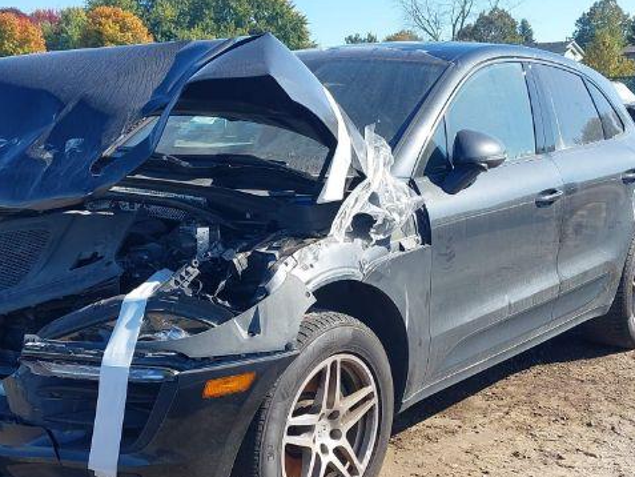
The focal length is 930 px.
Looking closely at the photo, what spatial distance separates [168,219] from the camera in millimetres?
3648

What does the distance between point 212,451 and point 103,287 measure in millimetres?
848

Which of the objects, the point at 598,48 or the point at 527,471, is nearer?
the point at 527,471

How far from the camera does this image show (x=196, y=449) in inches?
115

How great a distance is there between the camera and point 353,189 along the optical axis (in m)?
3.59

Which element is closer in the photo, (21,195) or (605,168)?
(21,195)

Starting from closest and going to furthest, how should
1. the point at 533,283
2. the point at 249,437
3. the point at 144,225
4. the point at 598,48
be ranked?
1. the point at 249,437
2. the point at 144,225
3. the point at 533,283
4. the point at 598,48

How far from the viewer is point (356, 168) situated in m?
3.61

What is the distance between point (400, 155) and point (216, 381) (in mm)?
1446

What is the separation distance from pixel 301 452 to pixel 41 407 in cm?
96

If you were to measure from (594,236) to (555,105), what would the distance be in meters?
0.74

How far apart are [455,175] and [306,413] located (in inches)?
52.0

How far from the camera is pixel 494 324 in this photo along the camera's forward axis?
4.34 metres

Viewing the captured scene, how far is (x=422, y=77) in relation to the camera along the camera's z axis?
432 cm

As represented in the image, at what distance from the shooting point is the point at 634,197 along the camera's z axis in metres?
5.56

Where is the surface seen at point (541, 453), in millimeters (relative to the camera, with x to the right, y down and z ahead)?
(1038, 1000, 4326)

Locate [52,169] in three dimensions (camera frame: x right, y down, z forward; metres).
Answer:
(-0.92, -0.24, 3.22)

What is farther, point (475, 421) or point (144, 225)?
point (475, 421)

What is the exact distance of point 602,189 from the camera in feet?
17.0

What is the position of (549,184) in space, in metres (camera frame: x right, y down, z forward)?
(1.15, -0.27, 4.68)

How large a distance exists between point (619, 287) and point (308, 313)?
2860 millimetres

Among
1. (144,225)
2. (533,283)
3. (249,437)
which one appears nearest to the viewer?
(249,437)

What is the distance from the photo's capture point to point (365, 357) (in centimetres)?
348
